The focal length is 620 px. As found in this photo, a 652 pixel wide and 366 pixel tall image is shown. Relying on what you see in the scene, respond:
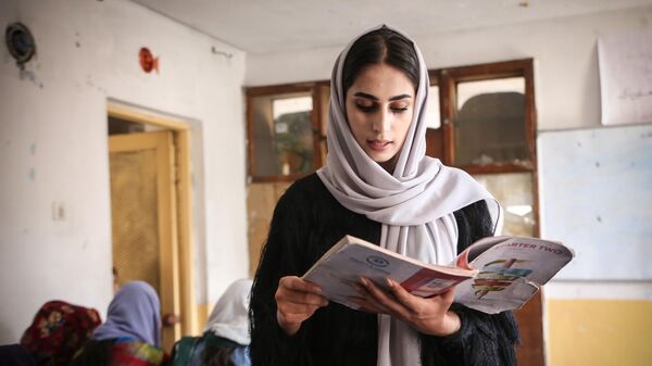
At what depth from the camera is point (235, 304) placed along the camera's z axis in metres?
2.41

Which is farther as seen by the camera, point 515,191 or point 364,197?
point 515,191

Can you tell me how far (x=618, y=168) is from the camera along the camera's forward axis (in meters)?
3.49

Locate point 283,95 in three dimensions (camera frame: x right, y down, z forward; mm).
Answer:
(-297, -609, 4254)

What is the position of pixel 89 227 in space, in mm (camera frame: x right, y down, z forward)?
(-1068, 201, 2779)

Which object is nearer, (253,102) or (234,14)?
(234,14)

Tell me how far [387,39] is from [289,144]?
3.11 meters

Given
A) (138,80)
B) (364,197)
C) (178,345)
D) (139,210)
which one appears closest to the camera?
(364,197)

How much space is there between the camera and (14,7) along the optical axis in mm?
2406

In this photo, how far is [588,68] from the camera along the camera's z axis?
11.7 ft

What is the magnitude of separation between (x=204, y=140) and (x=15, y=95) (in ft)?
4.90

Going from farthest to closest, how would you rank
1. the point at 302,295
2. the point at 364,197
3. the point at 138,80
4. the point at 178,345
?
the point at 138,80
the point at 178,345
the point at 364,197
the point at 302,295

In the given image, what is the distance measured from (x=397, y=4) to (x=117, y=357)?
2.24m

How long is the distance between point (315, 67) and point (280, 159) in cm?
66

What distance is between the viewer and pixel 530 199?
3.64 metres

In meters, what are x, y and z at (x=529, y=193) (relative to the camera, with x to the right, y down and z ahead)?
(1.21, 0.06, 3.64)

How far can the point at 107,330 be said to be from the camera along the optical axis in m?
2.30

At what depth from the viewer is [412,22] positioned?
364 cm

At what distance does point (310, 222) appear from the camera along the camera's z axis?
1.10m

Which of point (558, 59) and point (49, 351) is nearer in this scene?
point (49, 351)

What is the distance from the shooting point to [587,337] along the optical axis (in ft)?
11.6

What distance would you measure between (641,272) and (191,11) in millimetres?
2881

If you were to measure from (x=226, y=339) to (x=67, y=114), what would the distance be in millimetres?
1232
